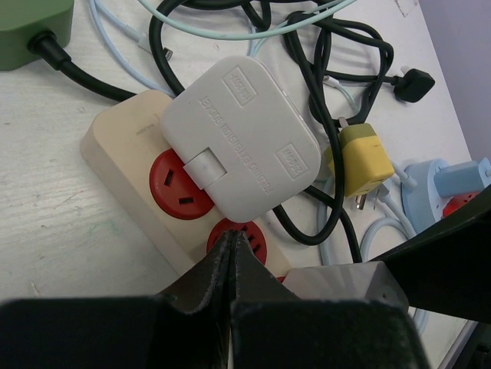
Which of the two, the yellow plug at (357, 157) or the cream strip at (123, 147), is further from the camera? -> Farther: the yellow plug
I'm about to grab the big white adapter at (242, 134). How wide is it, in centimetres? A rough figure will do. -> Looks like 6 cm.
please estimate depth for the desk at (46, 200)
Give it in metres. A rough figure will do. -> It's about 0.14 m away.
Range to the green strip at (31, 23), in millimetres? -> About 124 mm.
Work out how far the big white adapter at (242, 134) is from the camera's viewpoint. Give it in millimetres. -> Roughly 129 mm from the viewpoint.
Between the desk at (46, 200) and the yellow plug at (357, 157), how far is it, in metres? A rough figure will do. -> Roughly 0.19 m.
